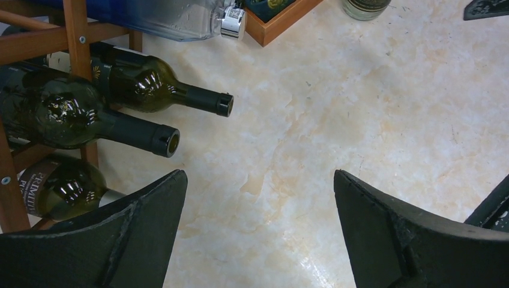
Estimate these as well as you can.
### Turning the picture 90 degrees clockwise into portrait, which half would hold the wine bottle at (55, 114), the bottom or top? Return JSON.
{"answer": "top"}

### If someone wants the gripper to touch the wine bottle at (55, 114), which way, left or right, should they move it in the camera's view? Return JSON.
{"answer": "left"}

